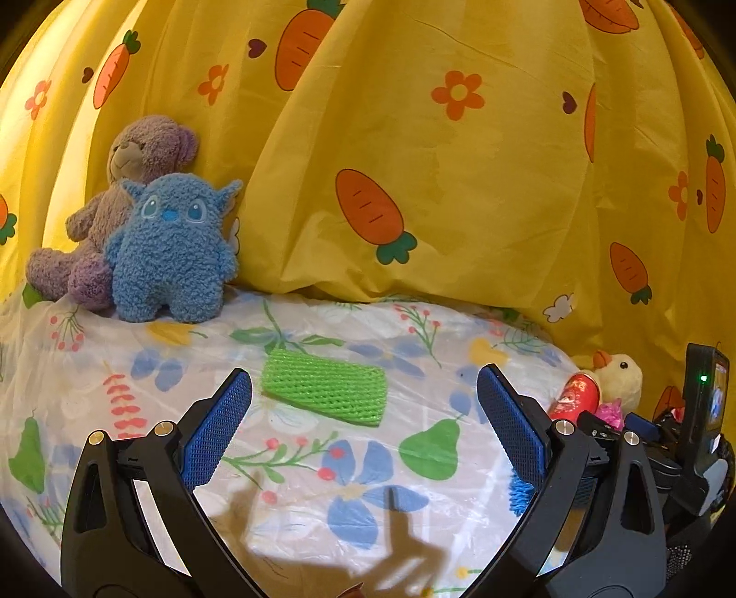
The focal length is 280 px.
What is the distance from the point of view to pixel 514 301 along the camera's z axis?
40.8 centimetres

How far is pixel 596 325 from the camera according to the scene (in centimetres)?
46.5

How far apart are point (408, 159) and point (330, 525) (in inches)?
17.16

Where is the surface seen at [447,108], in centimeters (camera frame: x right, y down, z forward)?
(12.1, -26.9, 33.1)

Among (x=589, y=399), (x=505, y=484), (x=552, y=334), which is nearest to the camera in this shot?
(x=505, y=484)

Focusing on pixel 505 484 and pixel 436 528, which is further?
pixel 505 484

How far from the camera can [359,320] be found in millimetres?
392

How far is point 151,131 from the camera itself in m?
0.311

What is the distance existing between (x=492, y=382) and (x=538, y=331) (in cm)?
46.4

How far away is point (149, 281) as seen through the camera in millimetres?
275

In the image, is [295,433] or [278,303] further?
[278,303]

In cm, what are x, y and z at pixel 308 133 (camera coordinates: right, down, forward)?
(-6.3, -18.1, 27.6)

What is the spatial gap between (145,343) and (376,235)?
1.186 ft

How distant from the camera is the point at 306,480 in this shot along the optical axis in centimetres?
18.2

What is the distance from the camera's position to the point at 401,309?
1.391 ft

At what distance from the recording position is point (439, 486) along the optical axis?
19.5 centimetres

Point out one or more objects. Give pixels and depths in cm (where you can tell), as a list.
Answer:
- green foam net (324, 391)
- blue plush (173, 249): 28.1 cm
- purple bear (115, 209)
- floral cloth (322, 483): 18.3 cm
- yellow carrot curtain (460, 184): 35.1 cm

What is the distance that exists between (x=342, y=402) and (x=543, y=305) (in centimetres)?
35.3
